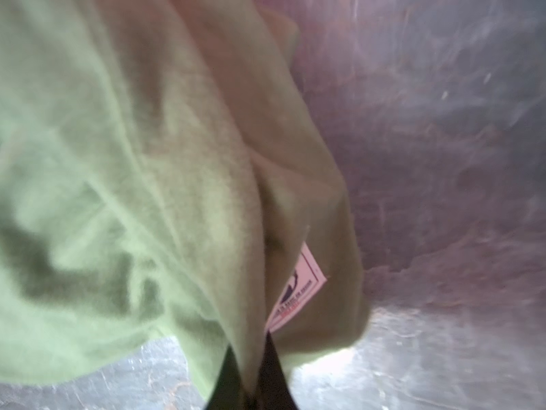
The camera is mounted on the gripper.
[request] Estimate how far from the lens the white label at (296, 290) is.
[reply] approx. 11.3 cm
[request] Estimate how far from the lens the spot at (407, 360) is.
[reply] approx. 13.2 cm
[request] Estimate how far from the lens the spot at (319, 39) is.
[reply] approx. 13.3 cm
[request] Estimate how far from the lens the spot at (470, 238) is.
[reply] approx. 12.6 cm
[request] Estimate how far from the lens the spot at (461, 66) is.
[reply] approx. 12.4 cm
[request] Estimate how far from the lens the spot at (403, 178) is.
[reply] approx. 13.0 cm
